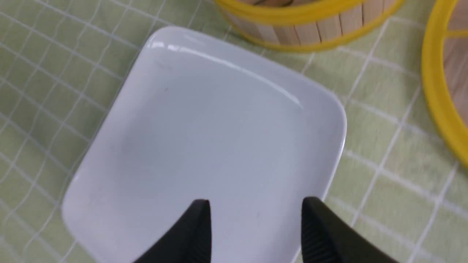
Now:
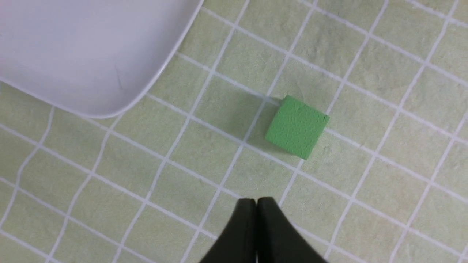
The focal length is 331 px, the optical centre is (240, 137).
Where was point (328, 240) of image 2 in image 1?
out of view
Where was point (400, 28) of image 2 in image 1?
out of view
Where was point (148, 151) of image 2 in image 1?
out of view
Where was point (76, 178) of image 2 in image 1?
out of view
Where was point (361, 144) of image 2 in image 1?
out of view
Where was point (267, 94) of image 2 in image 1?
out of view
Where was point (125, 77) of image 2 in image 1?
out of view
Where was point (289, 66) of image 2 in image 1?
out of view
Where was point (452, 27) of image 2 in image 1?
out of view
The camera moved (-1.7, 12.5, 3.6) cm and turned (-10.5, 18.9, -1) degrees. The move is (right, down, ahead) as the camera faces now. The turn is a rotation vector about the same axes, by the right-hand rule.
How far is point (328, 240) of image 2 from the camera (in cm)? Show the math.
Same point in image 1: out of view, so can't triangulate
Depth ≈ 26.5 cm
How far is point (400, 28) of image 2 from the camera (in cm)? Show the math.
Same point in image 1: out of view, so can't triangulate
Depth ≈ 26.4 cm
